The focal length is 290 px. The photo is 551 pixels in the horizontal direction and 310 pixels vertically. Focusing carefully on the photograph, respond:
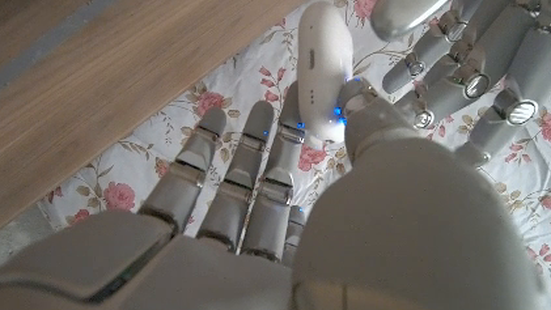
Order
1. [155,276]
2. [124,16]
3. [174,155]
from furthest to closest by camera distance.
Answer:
[174,155], [124,16], [155,276]

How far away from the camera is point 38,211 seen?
1.877 feet

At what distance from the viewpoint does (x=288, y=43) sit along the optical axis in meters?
0.57

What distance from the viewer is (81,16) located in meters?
0.30

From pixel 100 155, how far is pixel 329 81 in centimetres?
52.5

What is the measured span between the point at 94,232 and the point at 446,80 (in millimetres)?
175

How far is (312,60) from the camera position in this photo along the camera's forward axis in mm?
143

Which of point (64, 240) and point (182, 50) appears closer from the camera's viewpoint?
point (64, 240)

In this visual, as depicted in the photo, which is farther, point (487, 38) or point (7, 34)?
point (7, 34)

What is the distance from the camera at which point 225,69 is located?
22.75 inches

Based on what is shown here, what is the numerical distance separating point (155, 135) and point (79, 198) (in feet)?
0.59

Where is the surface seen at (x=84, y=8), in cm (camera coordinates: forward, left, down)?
(29.3, 17.6, -12.3)

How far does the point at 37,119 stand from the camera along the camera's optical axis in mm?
369

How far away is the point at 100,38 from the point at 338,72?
29.6 centimetres

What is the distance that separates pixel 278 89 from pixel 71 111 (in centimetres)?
32.8

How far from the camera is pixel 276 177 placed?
0.14 meters

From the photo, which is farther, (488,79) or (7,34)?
(7,34)

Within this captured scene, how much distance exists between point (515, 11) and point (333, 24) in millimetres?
92

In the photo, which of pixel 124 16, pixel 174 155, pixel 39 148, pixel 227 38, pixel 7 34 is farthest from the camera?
pixel 174 155

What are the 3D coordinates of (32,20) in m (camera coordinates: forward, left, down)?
(0.270, 0.206, -0.104)

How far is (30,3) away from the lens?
25.8 centimetres

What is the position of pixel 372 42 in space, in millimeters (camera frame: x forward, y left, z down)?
(570, -185, -195)

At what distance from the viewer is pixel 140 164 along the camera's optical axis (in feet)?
1.86
